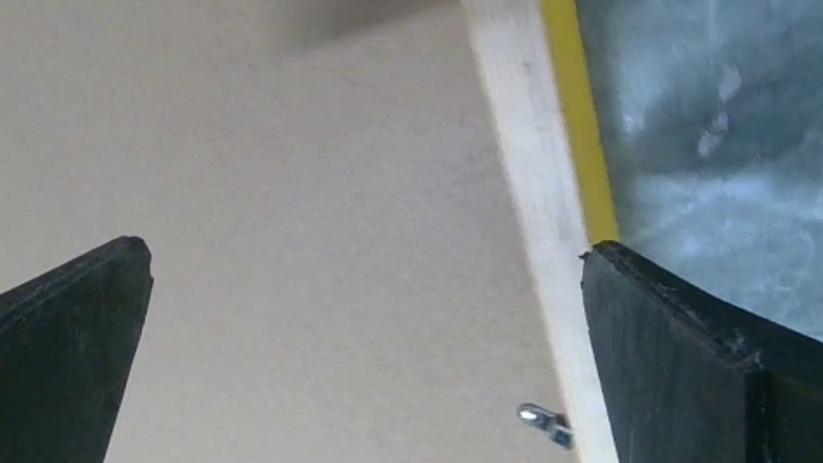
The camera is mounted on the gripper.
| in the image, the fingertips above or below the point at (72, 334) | Above. |
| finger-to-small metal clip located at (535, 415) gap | 4 inches. |
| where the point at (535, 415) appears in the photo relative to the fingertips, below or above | Below. |
